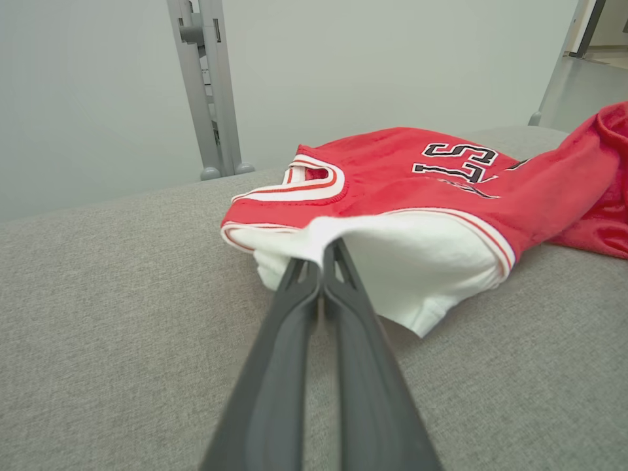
Is the spot at (69, 373) at less than 37 centimetres from the camera? Reply YES or NO.

YES

the depth at the spot at (498, 414) in cm? No need to be exact.

About 16 centimetres.

Looking at this photo, what's the depth of the spot at (215, 388) in cm? No need to be exact.

About 16 centimetres from the camera.

